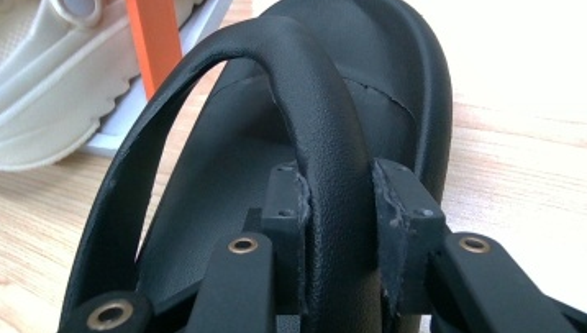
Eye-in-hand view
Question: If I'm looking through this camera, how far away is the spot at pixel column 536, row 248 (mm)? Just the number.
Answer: 136

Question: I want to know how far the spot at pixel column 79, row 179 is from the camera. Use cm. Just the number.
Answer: 22.5

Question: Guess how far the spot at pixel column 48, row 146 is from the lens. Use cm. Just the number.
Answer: 20.3

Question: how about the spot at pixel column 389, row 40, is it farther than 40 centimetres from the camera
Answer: nope

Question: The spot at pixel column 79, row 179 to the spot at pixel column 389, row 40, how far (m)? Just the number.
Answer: 0.199

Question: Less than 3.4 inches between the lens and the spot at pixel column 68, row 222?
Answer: nope

